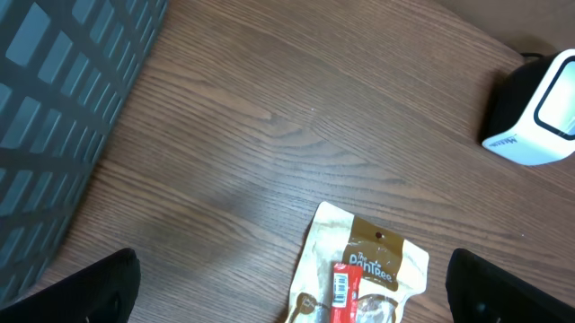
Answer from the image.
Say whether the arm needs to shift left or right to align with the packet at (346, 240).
Right.
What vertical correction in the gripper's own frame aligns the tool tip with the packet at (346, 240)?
14.9 cm down.
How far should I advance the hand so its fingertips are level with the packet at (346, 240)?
About 18.2 cm.
